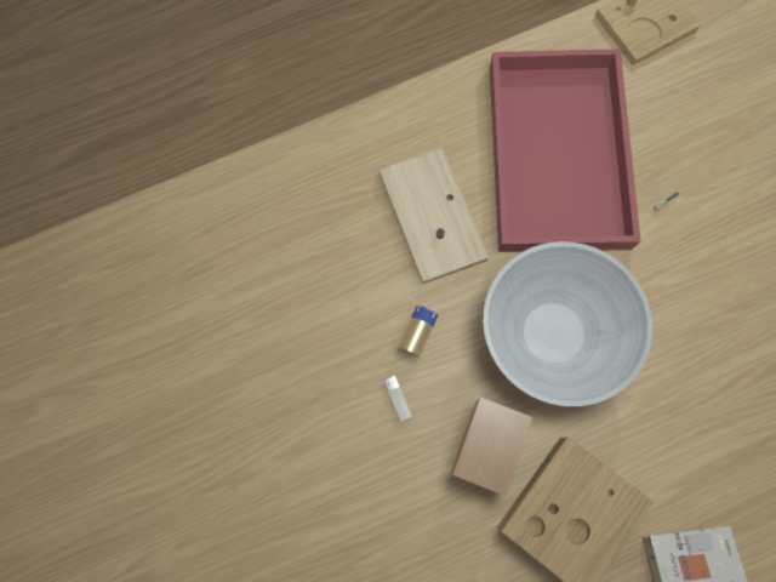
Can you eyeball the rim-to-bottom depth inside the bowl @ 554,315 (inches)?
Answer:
2.5 inches
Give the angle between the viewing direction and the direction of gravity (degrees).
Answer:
14°
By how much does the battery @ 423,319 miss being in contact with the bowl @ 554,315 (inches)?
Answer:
2.4 inches
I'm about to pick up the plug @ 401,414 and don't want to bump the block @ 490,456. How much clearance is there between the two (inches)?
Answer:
2.2 inches
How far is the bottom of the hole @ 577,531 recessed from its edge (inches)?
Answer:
0.5 inches
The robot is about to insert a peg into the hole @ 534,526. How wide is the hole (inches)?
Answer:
0.8 inches
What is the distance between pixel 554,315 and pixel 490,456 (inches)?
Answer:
6.9 inches
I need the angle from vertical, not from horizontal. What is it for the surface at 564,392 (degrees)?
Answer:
32°
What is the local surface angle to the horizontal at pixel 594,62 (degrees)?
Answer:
88°
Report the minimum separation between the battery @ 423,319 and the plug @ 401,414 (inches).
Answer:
1.1 inches
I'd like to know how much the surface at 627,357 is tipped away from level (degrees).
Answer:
58°
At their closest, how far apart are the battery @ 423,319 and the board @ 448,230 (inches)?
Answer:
1.1 inches
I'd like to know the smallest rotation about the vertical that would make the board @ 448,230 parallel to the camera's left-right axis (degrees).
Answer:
70°
